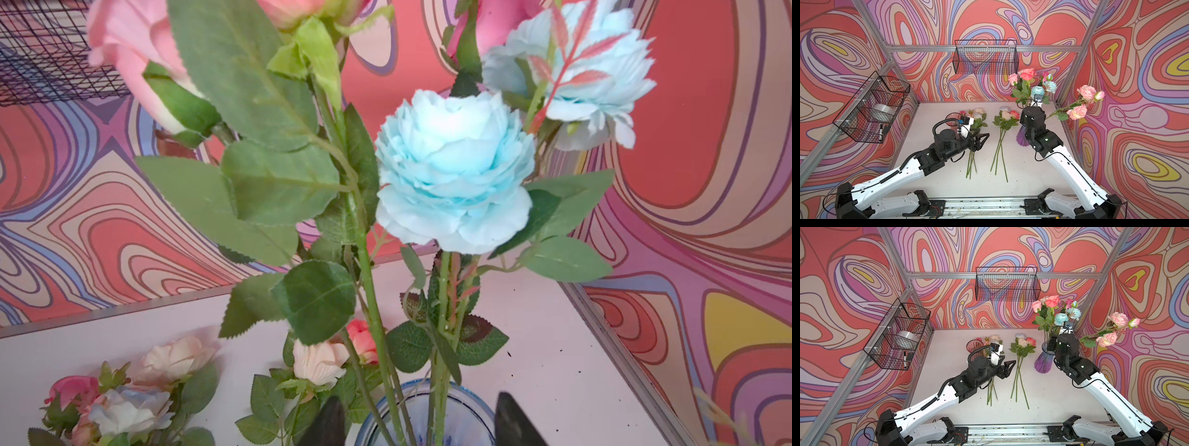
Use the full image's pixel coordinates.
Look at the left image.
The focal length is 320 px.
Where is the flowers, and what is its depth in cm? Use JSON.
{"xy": [452, 171], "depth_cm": 12.1}
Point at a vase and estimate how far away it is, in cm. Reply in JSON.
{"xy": [366, 438], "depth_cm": 20.8}
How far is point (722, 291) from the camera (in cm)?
35.9
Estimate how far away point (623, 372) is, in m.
0.45
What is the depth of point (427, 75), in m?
0.47
